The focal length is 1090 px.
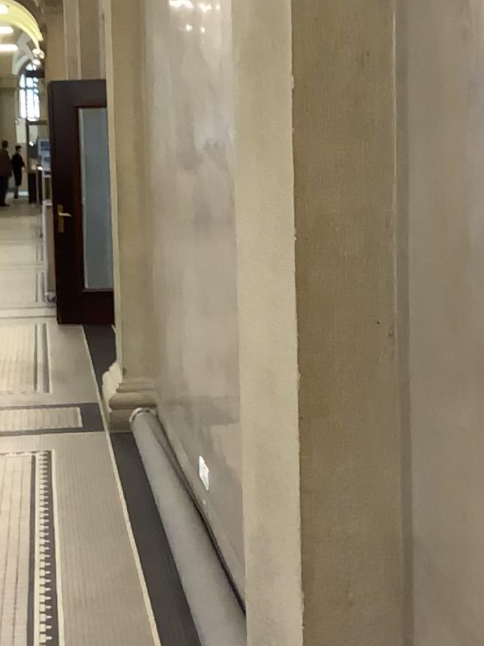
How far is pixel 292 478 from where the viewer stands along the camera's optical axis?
1958 mm

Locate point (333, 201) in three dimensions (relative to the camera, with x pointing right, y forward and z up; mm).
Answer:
(154, 1844, 204)

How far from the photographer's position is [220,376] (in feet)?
12.0

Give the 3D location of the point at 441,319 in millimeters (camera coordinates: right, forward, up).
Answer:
(302, 1697, 7)

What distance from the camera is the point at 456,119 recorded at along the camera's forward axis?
1.58 metres

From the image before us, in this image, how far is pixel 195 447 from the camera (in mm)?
4384

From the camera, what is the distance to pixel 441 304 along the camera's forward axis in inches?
66.7

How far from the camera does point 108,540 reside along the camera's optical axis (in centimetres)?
439

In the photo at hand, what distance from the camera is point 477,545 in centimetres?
160

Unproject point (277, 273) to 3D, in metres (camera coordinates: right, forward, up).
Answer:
(0.06, 2.02, 0.09)

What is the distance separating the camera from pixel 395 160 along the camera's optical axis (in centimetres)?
185

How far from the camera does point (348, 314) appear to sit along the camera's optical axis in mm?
1884
